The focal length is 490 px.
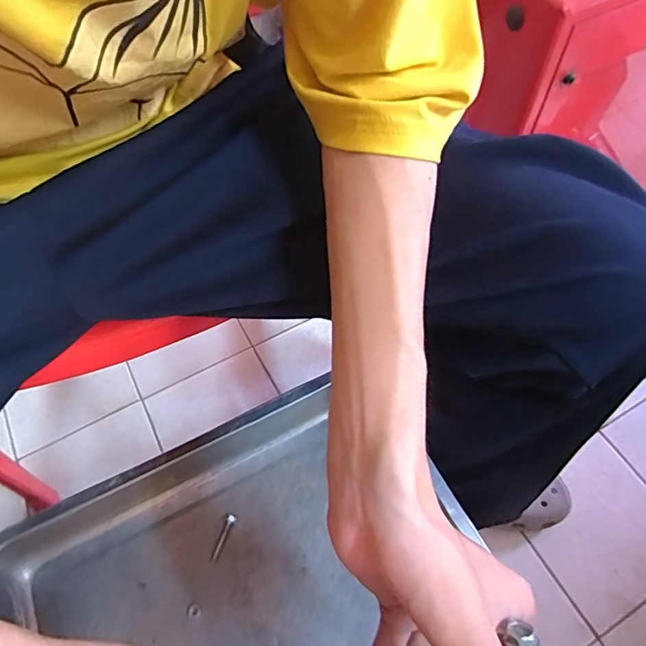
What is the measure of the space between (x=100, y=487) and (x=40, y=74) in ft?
1.109

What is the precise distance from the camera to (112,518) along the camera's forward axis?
464mm

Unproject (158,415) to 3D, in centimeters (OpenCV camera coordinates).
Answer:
(-26.7, 15.1, 80.0)

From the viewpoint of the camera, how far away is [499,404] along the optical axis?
0.352 m

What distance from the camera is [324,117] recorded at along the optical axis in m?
0.287

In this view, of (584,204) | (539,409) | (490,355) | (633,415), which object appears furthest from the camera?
(633,415)

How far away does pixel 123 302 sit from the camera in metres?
0.328

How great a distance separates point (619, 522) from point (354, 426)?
0.667m

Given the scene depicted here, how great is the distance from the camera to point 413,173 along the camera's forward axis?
0.270m

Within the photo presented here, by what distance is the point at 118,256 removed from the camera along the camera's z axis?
32.7cm

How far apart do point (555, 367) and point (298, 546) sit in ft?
0.952

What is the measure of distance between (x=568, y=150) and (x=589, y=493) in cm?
60.9

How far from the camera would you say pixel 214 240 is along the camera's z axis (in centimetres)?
33.0

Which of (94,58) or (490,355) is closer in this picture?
(94,58)

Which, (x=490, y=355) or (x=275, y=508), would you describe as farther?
(x=275, y=508)

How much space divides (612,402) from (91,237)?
34.5 centimetres

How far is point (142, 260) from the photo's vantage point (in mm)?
329

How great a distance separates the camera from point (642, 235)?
0.263m

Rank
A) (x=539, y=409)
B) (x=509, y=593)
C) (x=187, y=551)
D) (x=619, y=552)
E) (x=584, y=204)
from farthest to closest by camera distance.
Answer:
(x=619, y=552) → (x=187, y=551) → (x=539, y=409) → (x=584, y=204) → (x=509, y=593)

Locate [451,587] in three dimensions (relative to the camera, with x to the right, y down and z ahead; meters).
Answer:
(0.052, 0.107, 0.199)

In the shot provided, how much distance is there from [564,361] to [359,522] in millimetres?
154

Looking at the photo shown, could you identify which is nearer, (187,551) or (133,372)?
(187,551)

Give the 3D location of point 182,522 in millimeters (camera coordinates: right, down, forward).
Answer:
(-133, 189, 464)
